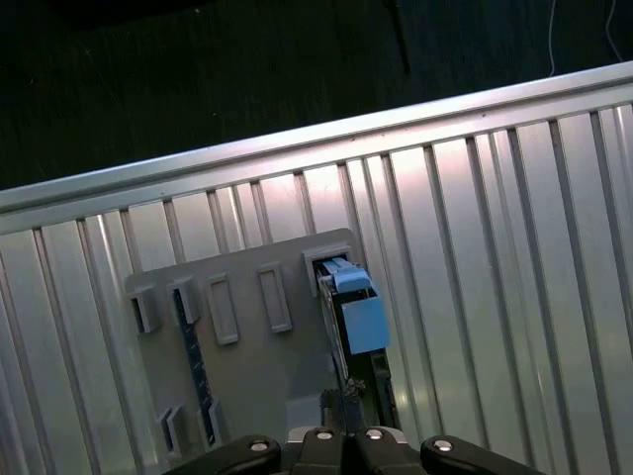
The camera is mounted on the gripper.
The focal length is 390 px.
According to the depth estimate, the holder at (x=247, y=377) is 34.6 centimeters from the camera.
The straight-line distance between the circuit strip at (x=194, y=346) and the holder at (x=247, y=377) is 5.5 centimeters.
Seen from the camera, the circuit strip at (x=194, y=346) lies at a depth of 33.2 centimeters.
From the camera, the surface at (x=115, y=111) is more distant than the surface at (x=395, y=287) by 76.5 centimeters.
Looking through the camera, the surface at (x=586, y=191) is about 35.8 centimeters away.
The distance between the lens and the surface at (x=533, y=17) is 116.4 centimeters.
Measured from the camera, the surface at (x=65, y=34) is 110.5 centimeters away.
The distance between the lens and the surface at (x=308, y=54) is 113.4 centimeters.
